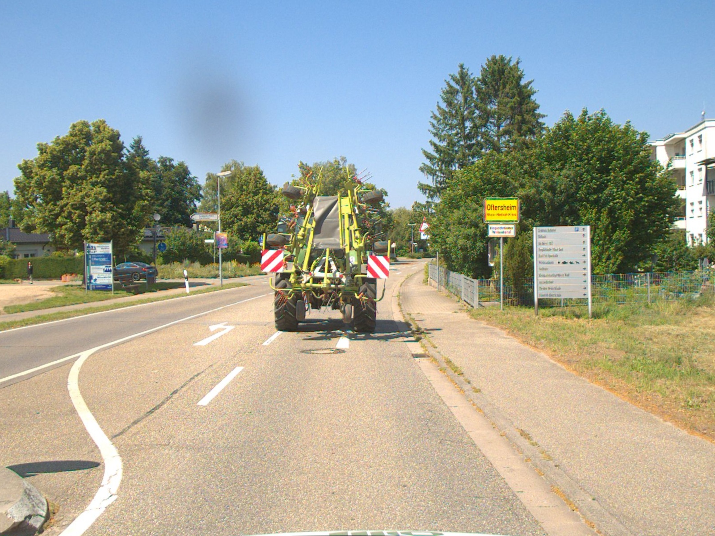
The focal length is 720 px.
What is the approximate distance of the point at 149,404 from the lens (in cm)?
791

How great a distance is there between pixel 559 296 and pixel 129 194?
31.7 meters

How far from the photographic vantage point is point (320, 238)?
13767mm

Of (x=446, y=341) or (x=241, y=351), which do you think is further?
(x=446, y=341)

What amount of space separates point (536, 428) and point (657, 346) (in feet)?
22.2

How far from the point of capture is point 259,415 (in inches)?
289

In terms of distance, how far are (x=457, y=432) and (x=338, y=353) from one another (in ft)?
19.4

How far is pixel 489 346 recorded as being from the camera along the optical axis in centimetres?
1306

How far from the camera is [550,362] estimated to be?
10.8 meters

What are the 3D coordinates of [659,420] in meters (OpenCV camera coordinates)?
(2.83, 1.36, 6.79)

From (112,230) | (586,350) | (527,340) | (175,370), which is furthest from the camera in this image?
(112,230)

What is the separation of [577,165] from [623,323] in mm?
9421

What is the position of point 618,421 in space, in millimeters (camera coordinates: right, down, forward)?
(2489, 1397, 6921)

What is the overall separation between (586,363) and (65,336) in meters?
10.3

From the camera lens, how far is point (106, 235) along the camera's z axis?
40120 millimetres

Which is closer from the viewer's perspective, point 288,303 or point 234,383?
point 234,383

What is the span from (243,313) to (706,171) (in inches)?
2103

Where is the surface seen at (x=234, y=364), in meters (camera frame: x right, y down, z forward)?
(-1.89, 1.41, 11.03)

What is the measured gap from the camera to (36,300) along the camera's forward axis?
113 ft

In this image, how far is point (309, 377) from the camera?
9986 mm

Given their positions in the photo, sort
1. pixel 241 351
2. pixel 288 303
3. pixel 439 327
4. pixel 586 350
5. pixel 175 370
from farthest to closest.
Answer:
pixel 439 327
pixel 288 303
pixel 241 351
pixel 586 350
pixel 175 370

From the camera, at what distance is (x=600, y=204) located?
973 inches

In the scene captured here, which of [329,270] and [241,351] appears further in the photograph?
[329,270]
